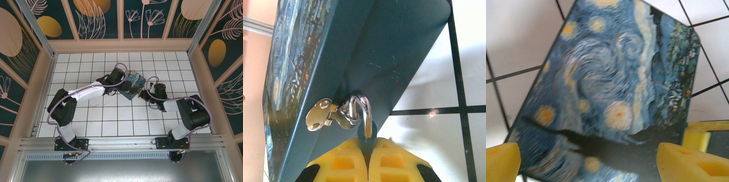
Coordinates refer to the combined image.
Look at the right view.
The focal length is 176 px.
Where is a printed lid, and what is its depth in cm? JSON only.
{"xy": [618, 81], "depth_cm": 14.1}
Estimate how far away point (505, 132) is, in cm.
17.9
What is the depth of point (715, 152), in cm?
15.0
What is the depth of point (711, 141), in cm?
15.1
